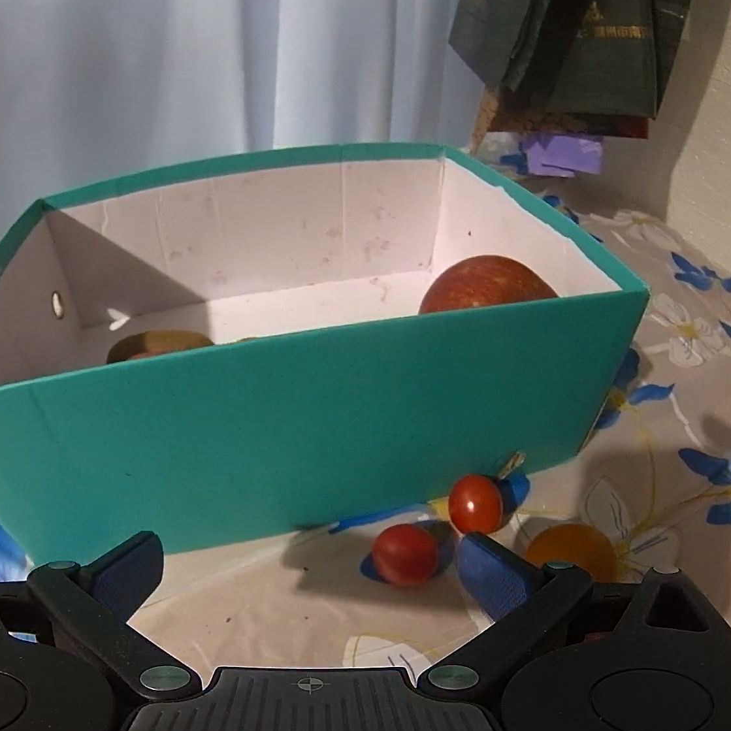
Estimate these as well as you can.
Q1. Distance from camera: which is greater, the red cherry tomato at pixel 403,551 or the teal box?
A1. Comparing the teal box and the red cherry tomato at pixel 403,551, the more distant object is the red cherry tomato.

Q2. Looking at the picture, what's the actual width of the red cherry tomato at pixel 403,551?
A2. The width across the red cherry tomato at pixel 403,551 works out to 2.6cm.

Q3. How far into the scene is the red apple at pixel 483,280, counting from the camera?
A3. From the viewpoint of this photo, the red apple at pixel 483,280 is 18.0cm away.

